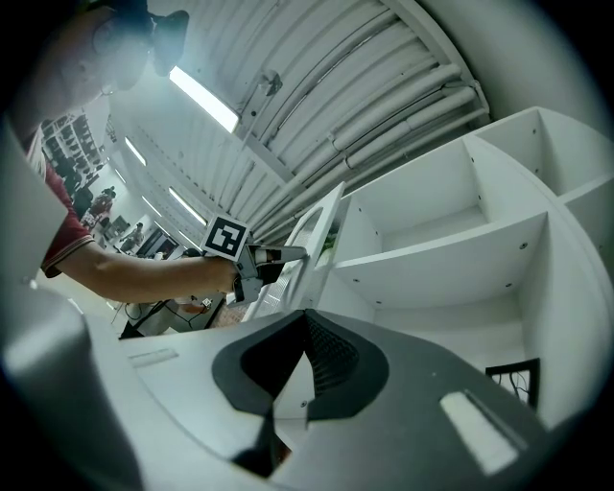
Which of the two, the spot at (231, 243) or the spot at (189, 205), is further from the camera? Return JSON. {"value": "spot at (189, 205)"}
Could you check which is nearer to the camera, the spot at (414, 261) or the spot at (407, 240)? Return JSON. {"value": "spot at (414, 261)"}
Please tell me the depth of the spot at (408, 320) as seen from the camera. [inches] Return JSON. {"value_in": 12.1}
